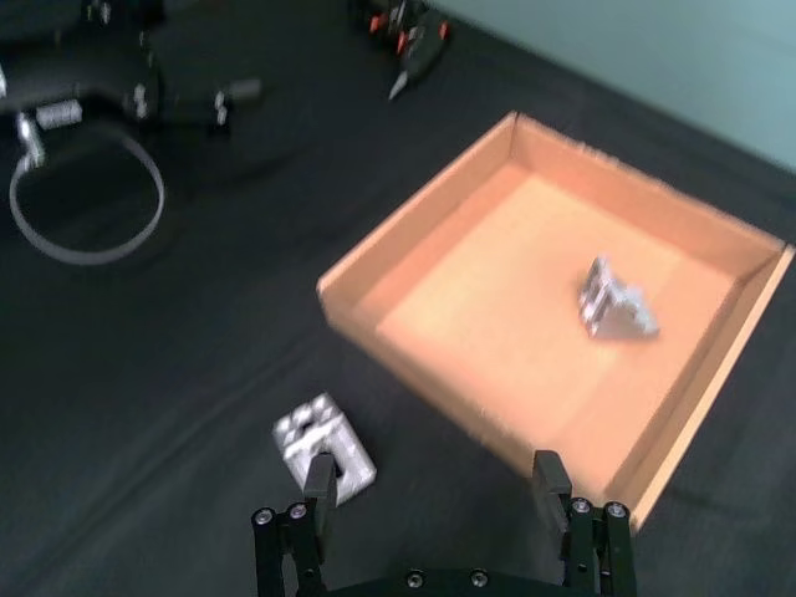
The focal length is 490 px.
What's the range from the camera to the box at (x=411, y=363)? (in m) about 0.262 meters
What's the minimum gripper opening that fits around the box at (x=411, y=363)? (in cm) about 20.2 centimeters
